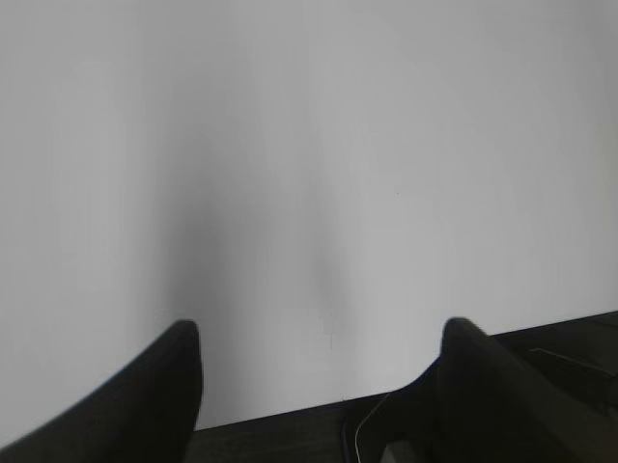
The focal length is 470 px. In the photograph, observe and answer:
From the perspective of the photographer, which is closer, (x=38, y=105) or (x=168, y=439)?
(x=168, y=439)

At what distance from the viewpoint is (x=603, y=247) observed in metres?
0.341

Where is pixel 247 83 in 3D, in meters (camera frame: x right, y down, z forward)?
(-0.048, -0.103, 0.369)

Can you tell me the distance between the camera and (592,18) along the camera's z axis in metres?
0.373

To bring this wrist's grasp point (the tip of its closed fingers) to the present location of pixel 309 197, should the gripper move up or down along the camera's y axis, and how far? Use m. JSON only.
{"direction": "up", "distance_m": 0.046}

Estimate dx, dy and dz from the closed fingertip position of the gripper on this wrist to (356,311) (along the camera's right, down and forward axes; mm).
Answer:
(31, 36, 215)

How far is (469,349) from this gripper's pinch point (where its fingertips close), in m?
0.038

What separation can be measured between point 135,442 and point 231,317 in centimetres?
26.0

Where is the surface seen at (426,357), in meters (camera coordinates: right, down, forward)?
(0.081, 0.098, 0.329)

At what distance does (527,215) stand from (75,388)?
34.1cm

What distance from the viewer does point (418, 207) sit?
34.9 cm

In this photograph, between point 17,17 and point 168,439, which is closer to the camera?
point 168,439

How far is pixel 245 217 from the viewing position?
35.0 cm

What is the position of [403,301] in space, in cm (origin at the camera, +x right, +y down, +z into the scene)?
(6.7, 6.1, 33.7)

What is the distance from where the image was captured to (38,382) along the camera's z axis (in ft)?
1.088

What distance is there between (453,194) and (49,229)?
0.297m

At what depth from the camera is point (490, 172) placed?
0.353 meters

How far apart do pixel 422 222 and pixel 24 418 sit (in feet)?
1.012

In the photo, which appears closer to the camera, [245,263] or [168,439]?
[168,439]

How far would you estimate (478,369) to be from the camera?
0.095 meters

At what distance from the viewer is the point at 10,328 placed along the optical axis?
13.34 inches

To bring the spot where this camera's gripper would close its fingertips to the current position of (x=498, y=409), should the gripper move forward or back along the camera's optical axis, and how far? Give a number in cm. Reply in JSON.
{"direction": "back", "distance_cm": 3.3}

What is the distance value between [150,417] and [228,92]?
0.312 meters

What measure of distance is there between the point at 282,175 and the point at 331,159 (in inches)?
1.53

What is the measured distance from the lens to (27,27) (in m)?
0.381
